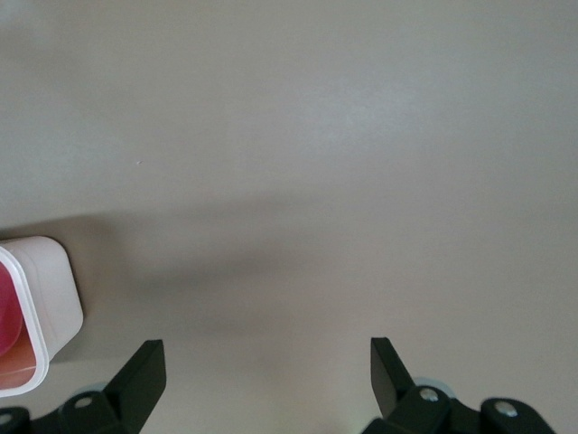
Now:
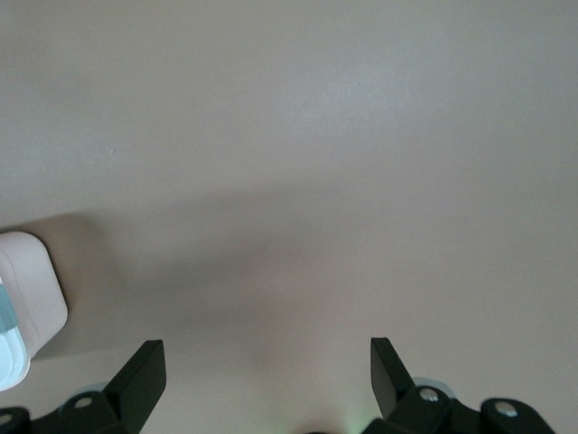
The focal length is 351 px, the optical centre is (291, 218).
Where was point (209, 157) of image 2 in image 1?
[227, 164]
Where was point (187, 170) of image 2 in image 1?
[205, 177]
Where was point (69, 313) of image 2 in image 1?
[85, 318]
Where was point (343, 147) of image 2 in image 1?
[357, 155]
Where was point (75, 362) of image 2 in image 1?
[90, 366]
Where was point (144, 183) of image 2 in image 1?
[163, 189]
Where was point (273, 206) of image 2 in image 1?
[288, 212]
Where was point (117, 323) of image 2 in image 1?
[133, 327]
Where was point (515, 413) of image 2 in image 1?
on the gripper
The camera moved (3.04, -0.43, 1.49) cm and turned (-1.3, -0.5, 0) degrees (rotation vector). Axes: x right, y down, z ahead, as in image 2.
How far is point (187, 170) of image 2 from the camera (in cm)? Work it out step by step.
Same point in image 1: (205, 177)
Lens distortion: small
Corrected for the turn = (205, 177) rotated by (1.3, 0.5, 0) degrees = (208, 169)
Shift in x = 208 - 187 = 21 px
Pixels from centre = 208 - 291 = -83 px
Depth = (focal length * move right - pixels from centre * move ahead) / shift = (351 * 3.04 - (-83) * 1.49) / 21 = (1067.04 - (-123.67)) / 21 = 1190.71 / 21 = 56.7 cm
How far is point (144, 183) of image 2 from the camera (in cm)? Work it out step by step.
Same point in image 1: (163, 189)
Lens distortion: small
Corrected for the turn = (163, 189) rotated by (1.3, 0.5, 0) degrees = (166, 181)
Shift in x = 166 - 144 = 22 px
Pixels from centre = 166 - 291 = -125 px
Depth = (focal length * move right - pixels from centre * move ahead) / shift = (351 * 3.04 - (-125) * 1.49) / 22 = (1067.04 - (-186.25)) / 22 = 1253.29 / 22 = 57.0 cm
